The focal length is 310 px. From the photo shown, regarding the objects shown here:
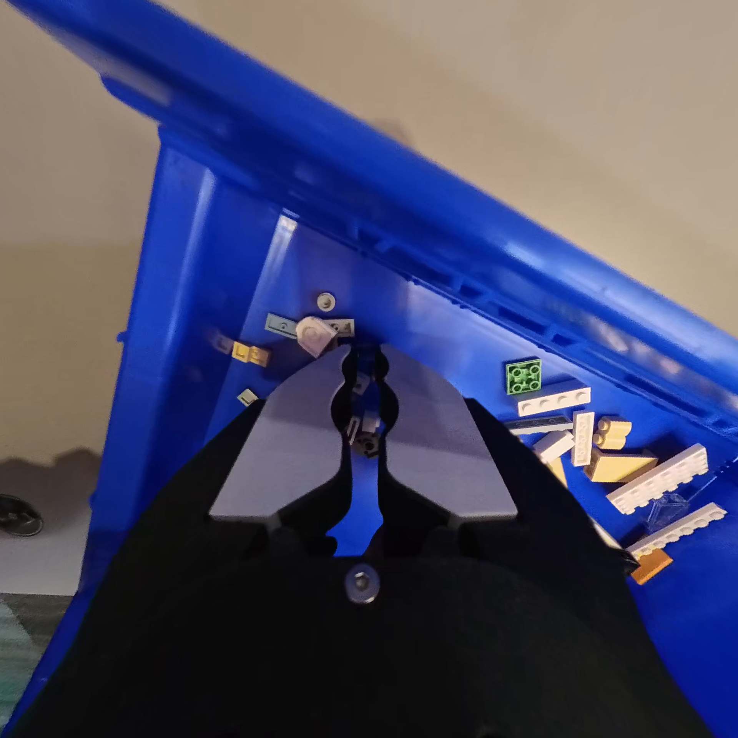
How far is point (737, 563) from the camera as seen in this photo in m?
0.152

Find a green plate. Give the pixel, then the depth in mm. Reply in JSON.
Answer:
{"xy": [524, 377], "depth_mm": 146}

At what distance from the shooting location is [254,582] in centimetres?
5.0

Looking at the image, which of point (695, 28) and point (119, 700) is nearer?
point (119, 700)

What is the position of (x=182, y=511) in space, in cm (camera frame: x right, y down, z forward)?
(-3.9, 3.0, 6.5)

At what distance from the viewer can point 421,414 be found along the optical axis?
9.0 centimetres

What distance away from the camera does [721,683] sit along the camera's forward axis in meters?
0.142

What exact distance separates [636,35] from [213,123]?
15.0 cm

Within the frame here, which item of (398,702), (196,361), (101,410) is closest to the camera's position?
(398,702)

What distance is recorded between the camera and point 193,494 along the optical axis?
2.67 inches

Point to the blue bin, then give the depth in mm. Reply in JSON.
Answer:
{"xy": [359, 180], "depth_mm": 36}

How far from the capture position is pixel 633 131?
11.4cm

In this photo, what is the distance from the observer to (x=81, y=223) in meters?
0.129

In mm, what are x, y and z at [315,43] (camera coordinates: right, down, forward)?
(-18, -112, 107)

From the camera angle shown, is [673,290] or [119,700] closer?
[119,700]

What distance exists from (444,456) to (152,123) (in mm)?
156

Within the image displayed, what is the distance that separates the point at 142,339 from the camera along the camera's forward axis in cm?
9.5

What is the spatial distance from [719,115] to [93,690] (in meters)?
0.222

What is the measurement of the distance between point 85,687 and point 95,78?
0.568ft
